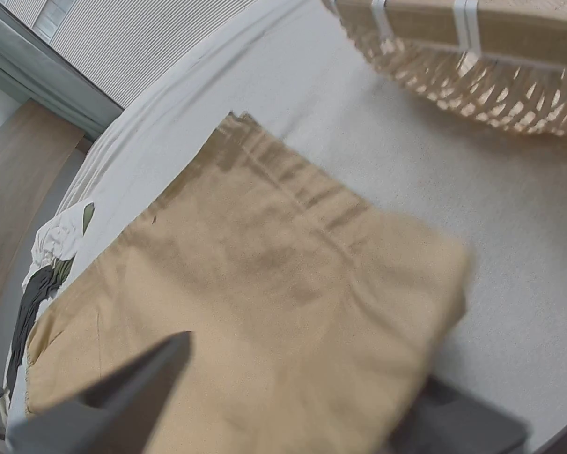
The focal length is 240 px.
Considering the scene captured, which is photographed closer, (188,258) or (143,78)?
(188,258)

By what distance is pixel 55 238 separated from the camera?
16.88 inches

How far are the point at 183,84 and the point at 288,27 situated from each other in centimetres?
28.3

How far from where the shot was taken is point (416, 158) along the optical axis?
0.369 feet

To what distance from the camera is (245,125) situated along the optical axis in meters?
0.20

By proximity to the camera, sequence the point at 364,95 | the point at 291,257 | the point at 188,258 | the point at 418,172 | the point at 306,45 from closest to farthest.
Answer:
the point at 418,172 < the point at 291,257 < the point at 364,95 < the point at 188,258 < the point at 306,45

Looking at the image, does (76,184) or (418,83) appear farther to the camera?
(76,184)

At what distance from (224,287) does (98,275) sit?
0.20m

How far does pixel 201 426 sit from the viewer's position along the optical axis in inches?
4.34

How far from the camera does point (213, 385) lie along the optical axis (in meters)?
0.12

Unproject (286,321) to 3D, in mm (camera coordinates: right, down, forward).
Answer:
(2, 47, 118)

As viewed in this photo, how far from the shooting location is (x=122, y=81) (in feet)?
3.19

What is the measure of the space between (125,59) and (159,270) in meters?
1.29

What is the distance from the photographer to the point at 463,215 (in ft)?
0.30

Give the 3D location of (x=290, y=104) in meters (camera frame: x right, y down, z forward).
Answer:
(0.007, -0.108, 0.199)

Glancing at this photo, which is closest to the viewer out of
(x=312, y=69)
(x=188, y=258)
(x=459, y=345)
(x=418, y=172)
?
(x=459, y=345)

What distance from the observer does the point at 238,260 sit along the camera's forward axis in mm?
151

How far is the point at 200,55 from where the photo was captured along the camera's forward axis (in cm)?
56.9

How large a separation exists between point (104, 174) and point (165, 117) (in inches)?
10.97

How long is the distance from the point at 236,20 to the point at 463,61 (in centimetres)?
87.3

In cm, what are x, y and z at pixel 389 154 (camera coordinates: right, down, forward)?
(5.8, -3.8, 12.3)

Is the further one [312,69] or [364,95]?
[312,69]

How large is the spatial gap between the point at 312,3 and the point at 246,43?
0.456 feet
